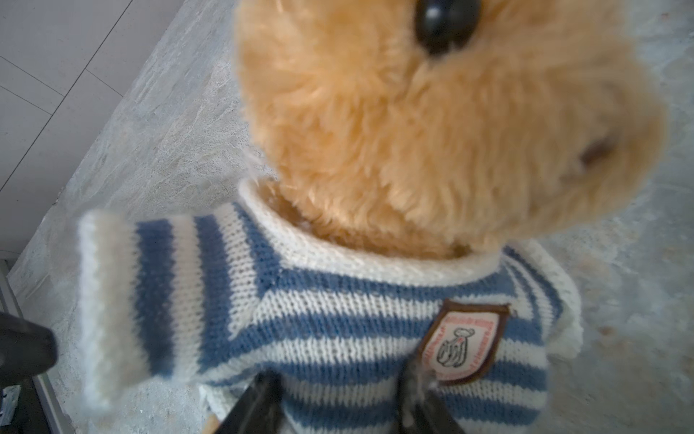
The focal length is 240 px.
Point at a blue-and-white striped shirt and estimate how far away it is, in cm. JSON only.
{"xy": [218, 297], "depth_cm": 7.3}
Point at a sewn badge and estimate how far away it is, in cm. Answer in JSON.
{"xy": [459, 345], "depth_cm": 8.1}
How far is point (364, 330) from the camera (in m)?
0.07
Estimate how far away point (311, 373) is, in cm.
7.3
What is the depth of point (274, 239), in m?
0.08
